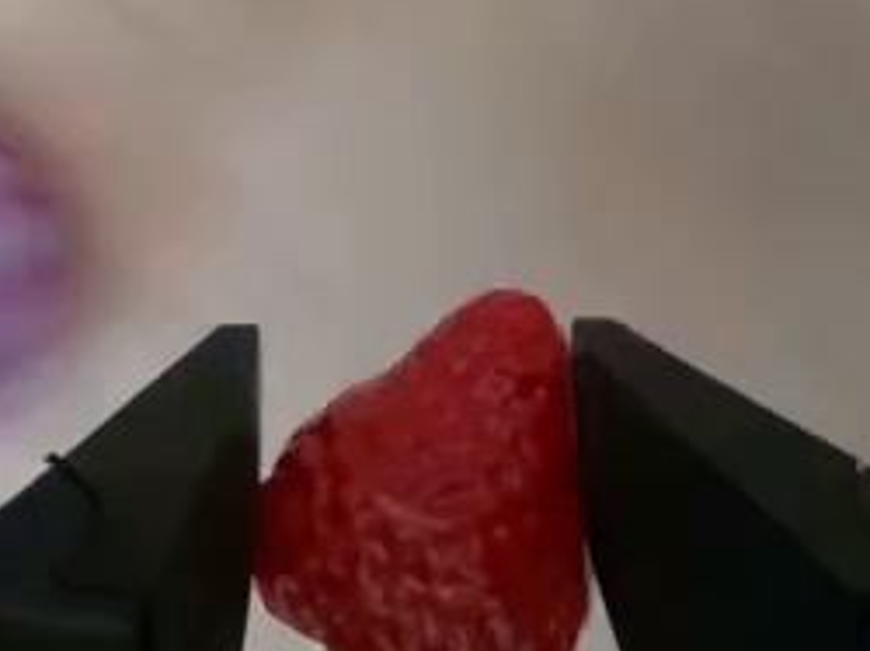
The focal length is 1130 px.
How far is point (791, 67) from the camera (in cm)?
11.8
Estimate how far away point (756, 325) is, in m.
0.129
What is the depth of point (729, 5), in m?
0.119
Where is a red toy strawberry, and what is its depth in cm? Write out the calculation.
Position in the image: (419, 555)
Opposite edges: (255, 580), (582, 534)
Apparent size = √((582 − 255)² + (580 − 534)²) = 330 px
Real size ≈ 2.6 cm
Depth = focal length × real size ÷ apparent size = 1130 × 2.6 ÷ 330 = 8.9 cm
